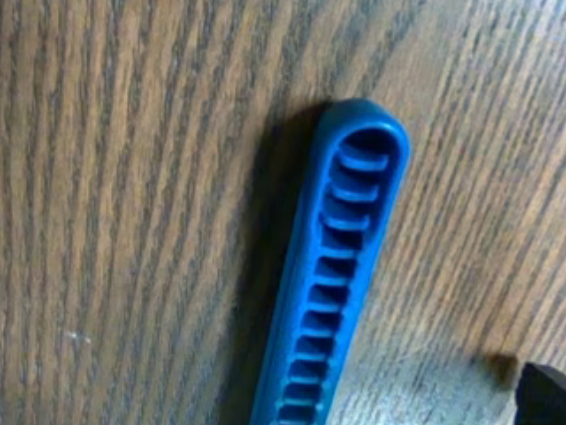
For the blue ridged handle at [326, 296], what's the left/right correction for the gripper?
Answer:
1.6 cm to the right.
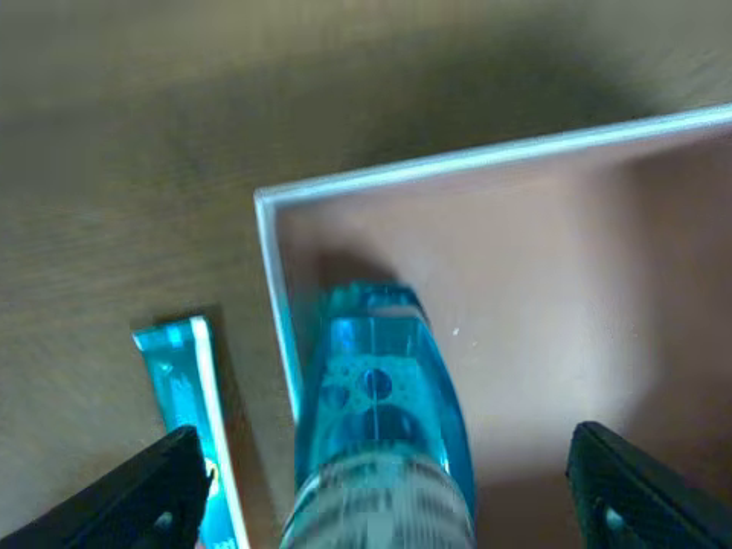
For the teal toothpaste tube at [182, 400], what's the left/right correction for the gripper?
Answer:
9.7 cm to the left.
